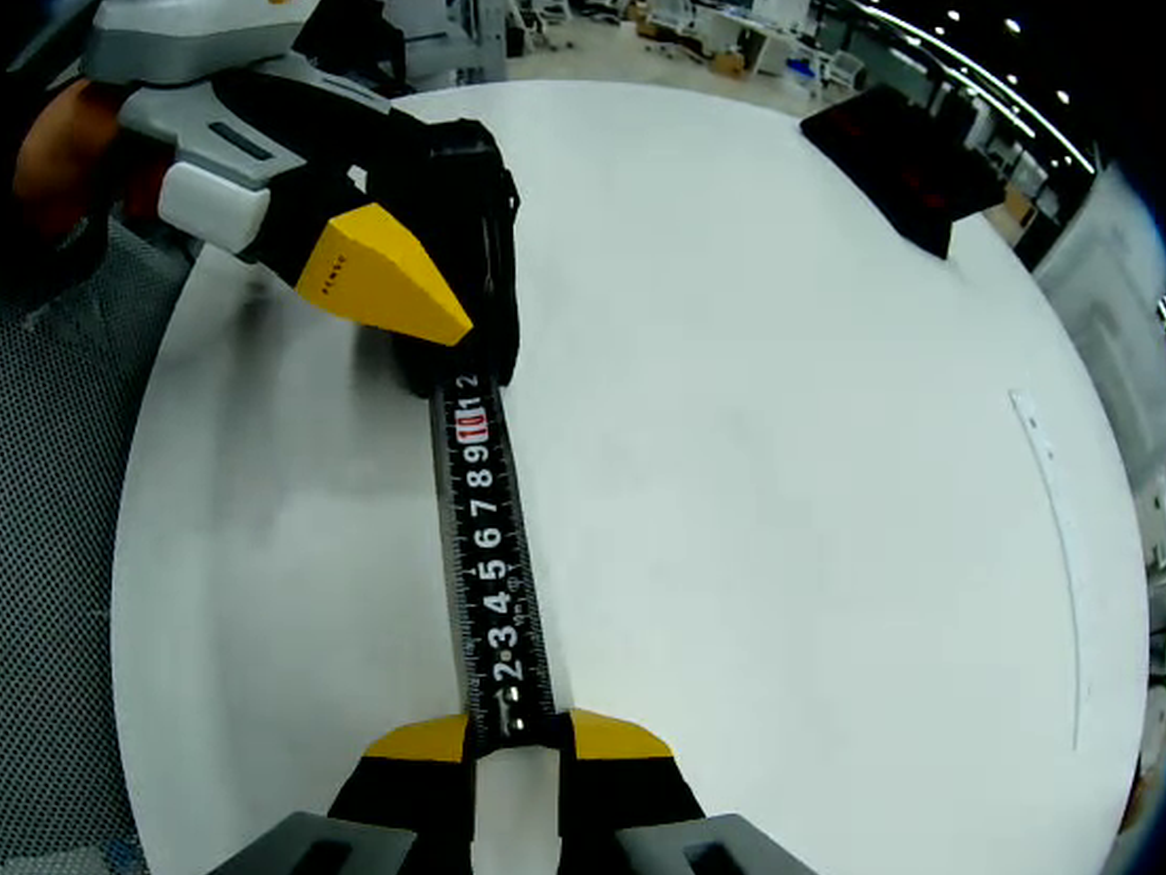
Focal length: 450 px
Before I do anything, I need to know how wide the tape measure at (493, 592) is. 23 millimetres
